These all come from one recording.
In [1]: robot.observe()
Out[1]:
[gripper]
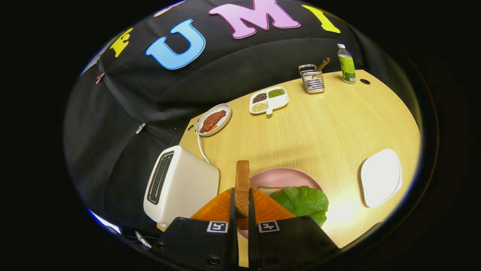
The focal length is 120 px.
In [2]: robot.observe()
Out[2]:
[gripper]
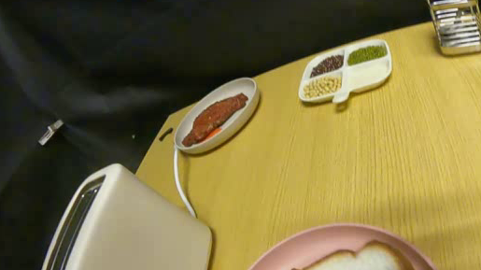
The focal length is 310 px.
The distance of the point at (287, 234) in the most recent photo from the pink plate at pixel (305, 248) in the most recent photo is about 2 inches.
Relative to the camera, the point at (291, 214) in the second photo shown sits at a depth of 13 inches.
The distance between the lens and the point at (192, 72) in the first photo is 20 inches.
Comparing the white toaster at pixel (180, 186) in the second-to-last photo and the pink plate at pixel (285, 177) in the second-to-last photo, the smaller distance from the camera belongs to the white toaster.
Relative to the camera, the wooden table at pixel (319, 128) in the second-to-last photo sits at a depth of 12 inches.
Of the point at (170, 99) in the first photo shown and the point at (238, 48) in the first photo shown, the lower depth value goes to the point at (238, 48) in the first photo shown.
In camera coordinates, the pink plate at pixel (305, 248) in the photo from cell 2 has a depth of 10 inches.
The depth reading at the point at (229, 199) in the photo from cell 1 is 4 inches.
